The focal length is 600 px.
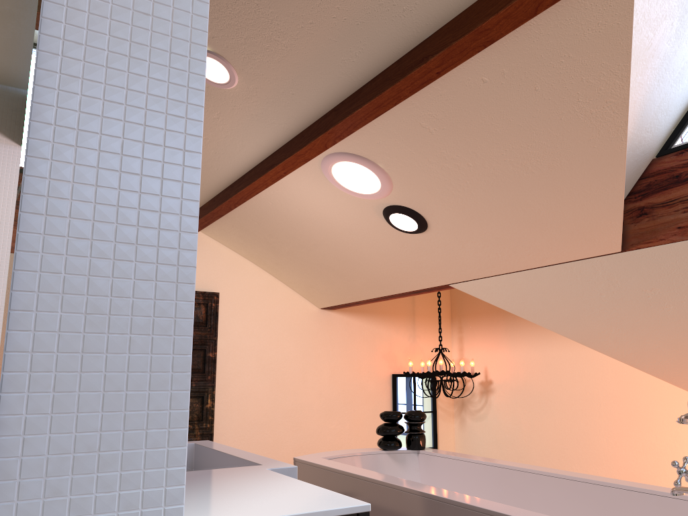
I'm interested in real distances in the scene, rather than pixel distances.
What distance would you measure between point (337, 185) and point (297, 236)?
820 millimetres

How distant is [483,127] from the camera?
2200 millimetres

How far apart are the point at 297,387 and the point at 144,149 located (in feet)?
13.0

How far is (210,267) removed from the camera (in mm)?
4248

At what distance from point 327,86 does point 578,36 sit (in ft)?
3.14

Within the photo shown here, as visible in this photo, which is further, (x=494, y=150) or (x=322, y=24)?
(x=494, y=150)

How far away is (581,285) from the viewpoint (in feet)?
8.92

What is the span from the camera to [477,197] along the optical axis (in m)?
2.58

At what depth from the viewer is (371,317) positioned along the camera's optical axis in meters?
4.90

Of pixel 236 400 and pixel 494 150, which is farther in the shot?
pixel 236 400

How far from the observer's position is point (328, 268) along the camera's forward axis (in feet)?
12.9

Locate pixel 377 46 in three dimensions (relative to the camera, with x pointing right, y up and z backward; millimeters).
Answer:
(114, 809, -2048)

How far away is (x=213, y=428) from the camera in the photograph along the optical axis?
404cm

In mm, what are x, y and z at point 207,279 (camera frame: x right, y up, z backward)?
(-970, 19, -4222)

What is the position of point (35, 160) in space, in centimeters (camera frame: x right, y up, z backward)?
(-29, 11, -55)

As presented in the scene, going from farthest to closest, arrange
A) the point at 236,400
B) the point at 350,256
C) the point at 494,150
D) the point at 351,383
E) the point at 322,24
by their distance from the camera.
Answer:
the point at 351,383
the point at 236,400
the point at 350,256
the point at 494,150
the point at 322,24

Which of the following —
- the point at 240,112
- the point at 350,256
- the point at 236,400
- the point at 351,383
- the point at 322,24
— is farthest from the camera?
the point at 351,383

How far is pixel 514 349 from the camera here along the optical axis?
4681 mm

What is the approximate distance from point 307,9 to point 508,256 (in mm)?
1487

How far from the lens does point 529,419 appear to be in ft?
14.8

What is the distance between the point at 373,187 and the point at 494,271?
2.55 feet

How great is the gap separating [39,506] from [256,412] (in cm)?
385

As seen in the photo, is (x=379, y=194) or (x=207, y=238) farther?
(x=207, y=238)
